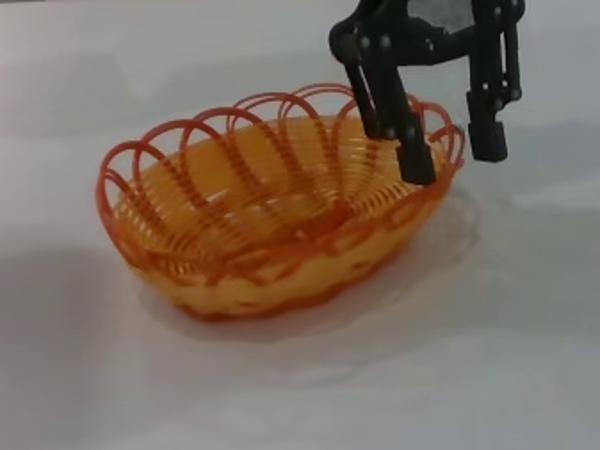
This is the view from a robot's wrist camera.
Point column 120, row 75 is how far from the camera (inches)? 25.9 in
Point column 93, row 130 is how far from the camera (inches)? 23.1 in
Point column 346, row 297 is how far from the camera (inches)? 17.3 in
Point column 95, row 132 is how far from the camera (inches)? 23.0 in
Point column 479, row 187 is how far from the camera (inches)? 20.6 in
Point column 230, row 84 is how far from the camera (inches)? 25.4 in
